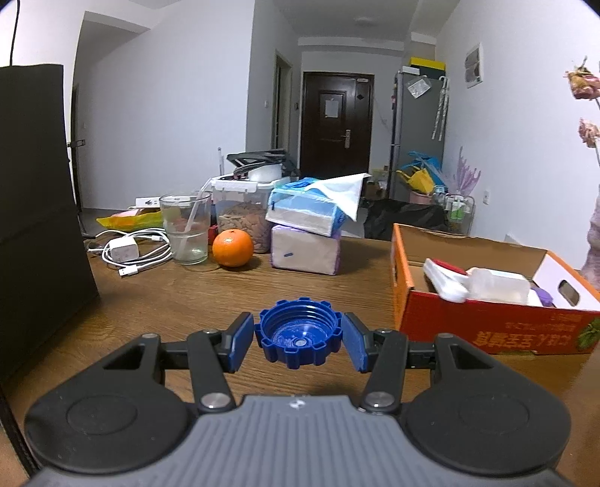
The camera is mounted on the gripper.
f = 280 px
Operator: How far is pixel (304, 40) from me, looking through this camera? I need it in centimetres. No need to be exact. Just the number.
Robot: 361
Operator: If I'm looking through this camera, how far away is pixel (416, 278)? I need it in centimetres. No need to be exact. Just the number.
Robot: 42
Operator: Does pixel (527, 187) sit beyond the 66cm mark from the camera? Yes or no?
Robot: yes
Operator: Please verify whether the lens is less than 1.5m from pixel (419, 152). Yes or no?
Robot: no
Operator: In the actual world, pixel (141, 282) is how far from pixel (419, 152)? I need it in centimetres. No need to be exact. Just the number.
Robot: 294
